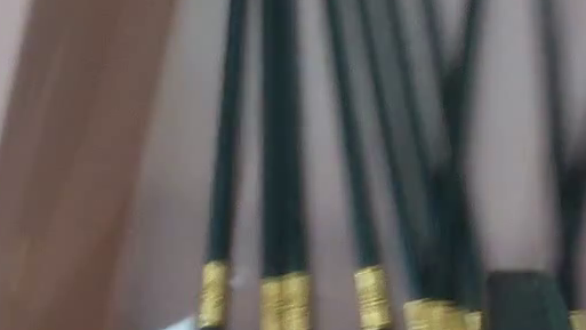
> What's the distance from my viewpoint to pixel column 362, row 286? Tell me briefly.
Approximately 13.5 inches.
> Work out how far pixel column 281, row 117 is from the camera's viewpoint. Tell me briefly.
13.7 inches from the camera.
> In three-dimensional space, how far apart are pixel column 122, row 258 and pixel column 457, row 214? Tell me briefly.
Estimated: 4.4 inches.
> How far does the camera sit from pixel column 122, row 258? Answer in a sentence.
It's 13.7 inches away.
